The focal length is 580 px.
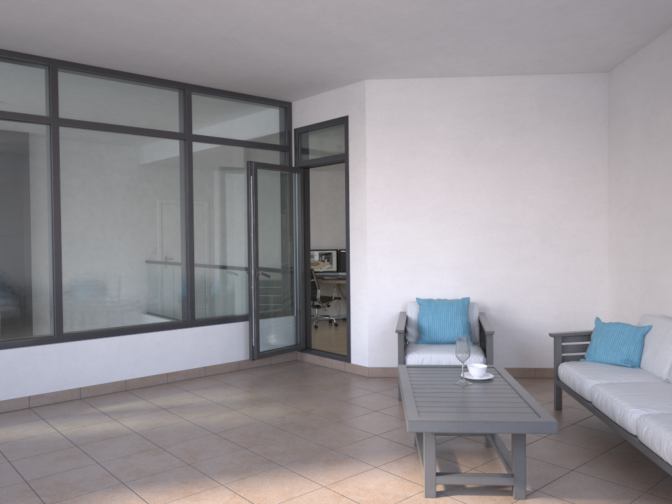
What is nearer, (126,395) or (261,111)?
(126,395)

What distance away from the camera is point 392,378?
565cm

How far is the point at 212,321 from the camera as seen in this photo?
591cm

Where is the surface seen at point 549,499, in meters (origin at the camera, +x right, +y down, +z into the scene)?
(1.10, 1.27, 2.99)

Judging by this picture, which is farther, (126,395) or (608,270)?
(608,270)

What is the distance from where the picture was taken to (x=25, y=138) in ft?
15.7

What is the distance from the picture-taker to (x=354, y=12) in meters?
3.98

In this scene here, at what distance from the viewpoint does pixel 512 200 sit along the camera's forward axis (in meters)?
5.58

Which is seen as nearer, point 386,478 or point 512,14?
point 386,478

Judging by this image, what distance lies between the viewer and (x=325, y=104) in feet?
20.0

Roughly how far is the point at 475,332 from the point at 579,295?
1.14m

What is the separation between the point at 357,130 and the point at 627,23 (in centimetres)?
248

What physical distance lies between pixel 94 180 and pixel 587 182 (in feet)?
14.9

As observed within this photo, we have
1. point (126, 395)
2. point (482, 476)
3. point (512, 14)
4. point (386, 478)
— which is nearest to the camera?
point (482, 476)

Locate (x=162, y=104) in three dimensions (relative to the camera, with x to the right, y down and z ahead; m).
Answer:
(-1.66, -1.41, 5.56)

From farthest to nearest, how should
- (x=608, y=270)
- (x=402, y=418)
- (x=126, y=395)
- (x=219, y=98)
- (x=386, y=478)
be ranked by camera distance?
1. (x=219, y=98)
2. (x=608, y=270)
3. (x=126, y=395)
4. (x=402, y=418)
5. (x=386, y=478)

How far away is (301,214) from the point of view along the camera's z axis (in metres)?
6.40

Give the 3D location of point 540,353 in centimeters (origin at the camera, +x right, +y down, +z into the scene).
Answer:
(196, 97, 559)

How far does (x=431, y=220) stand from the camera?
563cm

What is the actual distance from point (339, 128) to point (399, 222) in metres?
1.18

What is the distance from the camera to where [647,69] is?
471 cm

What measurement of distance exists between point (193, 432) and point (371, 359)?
209 centimetres

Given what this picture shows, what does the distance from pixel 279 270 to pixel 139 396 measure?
1.90 m
